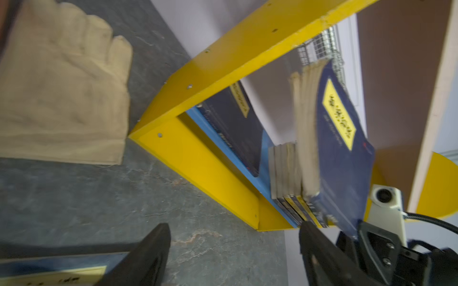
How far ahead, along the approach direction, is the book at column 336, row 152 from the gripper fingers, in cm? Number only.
9.7
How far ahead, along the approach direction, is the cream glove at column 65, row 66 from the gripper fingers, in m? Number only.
0.188
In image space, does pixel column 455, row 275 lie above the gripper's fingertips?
Nope
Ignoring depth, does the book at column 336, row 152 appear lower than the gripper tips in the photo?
Nope
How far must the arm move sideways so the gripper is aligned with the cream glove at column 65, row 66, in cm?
left 23.1
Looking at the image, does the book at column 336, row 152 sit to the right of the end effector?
Yep
